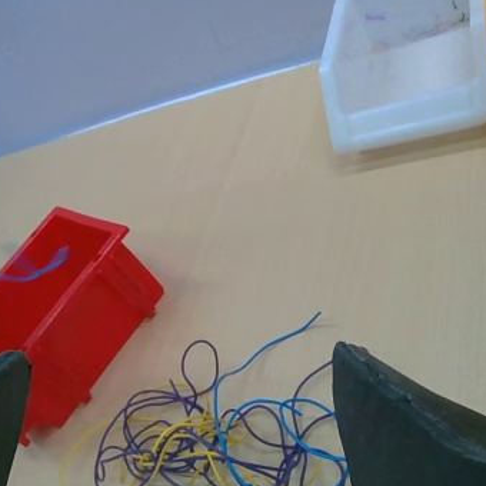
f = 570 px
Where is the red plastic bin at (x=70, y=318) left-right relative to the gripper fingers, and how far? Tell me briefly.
About 0.092 m to the left.
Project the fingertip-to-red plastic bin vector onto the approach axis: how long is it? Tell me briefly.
About 0.179 m.
